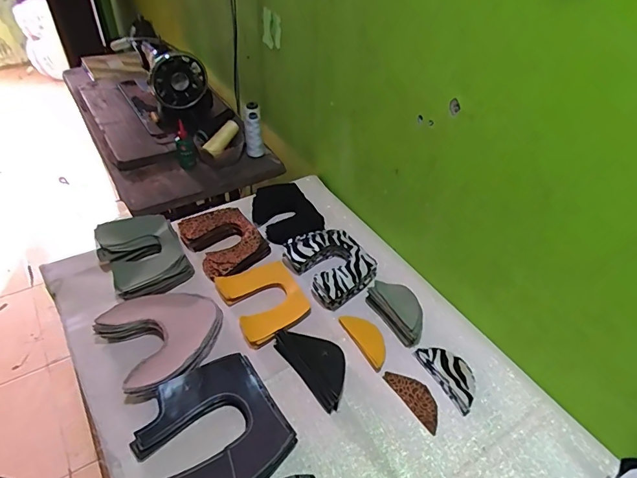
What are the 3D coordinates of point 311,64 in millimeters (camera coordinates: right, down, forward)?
(-15, -386, 963)

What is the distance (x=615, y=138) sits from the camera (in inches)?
19.09

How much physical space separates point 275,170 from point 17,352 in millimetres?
1202

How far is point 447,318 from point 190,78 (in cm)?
88.0

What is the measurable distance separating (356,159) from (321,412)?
0.55 metres

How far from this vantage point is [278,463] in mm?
583

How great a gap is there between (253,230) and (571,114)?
1.899ft

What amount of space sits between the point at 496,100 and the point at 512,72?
0.04 meters

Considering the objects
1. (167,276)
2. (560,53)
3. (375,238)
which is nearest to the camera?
(560,53)

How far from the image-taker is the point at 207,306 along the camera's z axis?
27.96 inches

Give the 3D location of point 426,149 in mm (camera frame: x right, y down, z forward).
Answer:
(184, -153, 744)

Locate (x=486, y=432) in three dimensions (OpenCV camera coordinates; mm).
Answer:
(243, 281, 630)

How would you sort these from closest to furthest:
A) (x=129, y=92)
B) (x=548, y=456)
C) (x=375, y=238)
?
(x=548, y=456)
(x=375, y=238)
(x=129, y=92)

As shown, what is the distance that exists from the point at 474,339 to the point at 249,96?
2.969 feet

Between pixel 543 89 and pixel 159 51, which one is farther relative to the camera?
pixel 159 51

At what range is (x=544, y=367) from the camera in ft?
2.13

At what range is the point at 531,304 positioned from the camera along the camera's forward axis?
642 mm

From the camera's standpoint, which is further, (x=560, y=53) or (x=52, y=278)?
(x=52, y=278)

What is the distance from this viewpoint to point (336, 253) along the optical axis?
87.1cm

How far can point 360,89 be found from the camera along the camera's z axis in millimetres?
842

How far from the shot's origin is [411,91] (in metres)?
0.71

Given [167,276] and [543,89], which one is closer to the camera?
[543,89]

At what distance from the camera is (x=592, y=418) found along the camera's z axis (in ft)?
2.01
